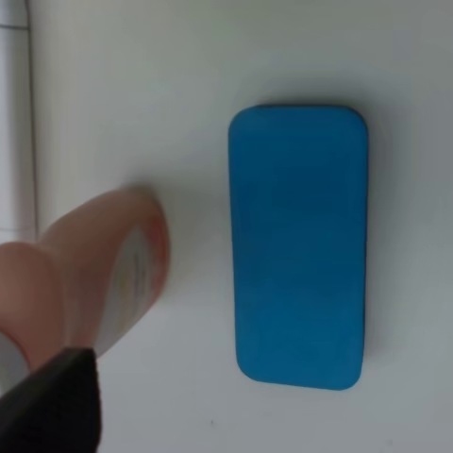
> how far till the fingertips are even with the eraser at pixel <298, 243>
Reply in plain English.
The approach depth from the fingertips to the eraser at pixel <298, 243> is about 3.7 inches.
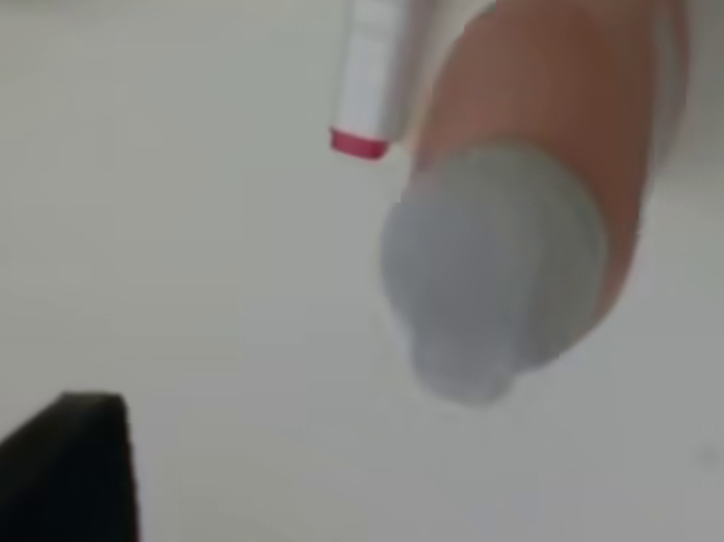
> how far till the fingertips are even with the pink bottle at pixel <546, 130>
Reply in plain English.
The approach depth from the fingertips to the pink bottle at pixel <546, 130> is about 1.8 inches.
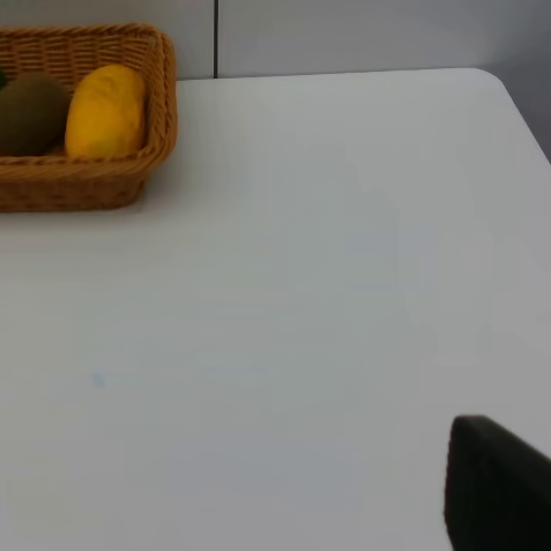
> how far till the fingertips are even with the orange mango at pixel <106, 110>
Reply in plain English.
The approach depth from the fingertips to the orange mango at pixel <106, 110> is about 16.8 inches.
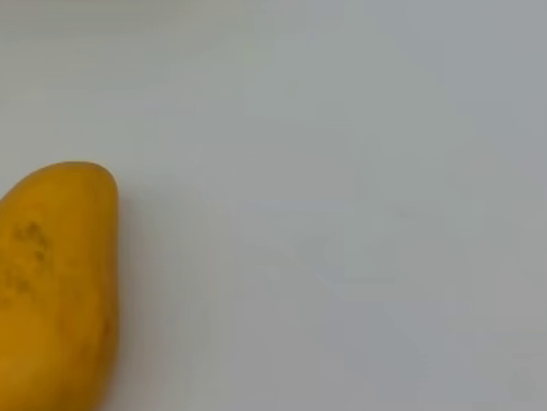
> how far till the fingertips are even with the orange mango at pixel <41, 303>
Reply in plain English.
The approach depth from the fingertips to the orange mango at pixel <41, 303> is about 7.6 inches.
